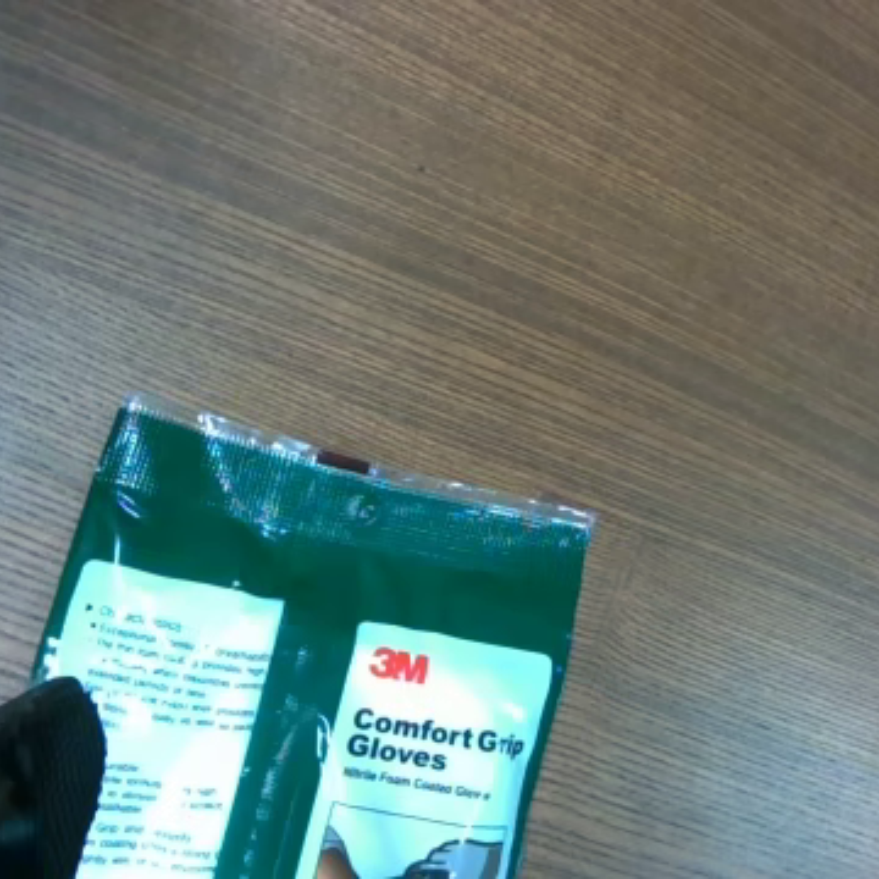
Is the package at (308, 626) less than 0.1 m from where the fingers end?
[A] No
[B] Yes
A
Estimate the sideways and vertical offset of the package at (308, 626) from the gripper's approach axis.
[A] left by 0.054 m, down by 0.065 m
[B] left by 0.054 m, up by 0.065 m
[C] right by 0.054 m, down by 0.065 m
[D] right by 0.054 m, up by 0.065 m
A
